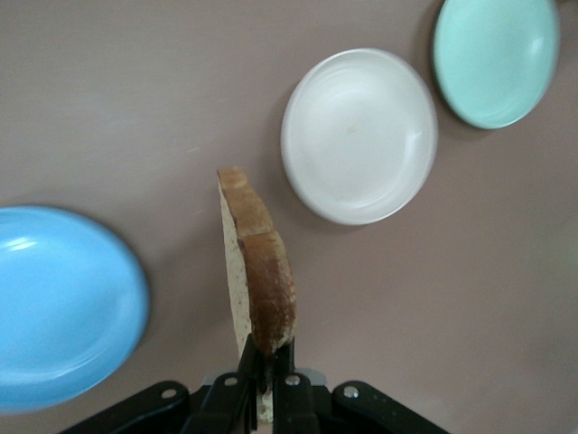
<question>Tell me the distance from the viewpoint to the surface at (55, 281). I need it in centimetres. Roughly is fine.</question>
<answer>34 centimetres, roughly.</answer>
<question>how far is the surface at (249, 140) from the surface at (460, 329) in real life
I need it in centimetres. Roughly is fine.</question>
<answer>Around 45 centimetres, point to point.</answer>
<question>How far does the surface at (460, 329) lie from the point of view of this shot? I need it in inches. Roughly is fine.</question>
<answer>Close to 22 inches.</answer>
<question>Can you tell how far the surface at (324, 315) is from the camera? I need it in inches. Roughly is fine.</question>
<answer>The camera is 18 inches from the surface at (324, 315).</answer>
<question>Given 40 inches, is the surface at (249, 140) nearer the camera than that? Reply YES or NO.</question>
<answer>YES</answer>
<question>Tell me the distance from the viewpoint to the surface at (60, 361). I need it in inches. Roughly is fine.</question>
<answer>Roughly 14 inches from the viewpoint.</answer>
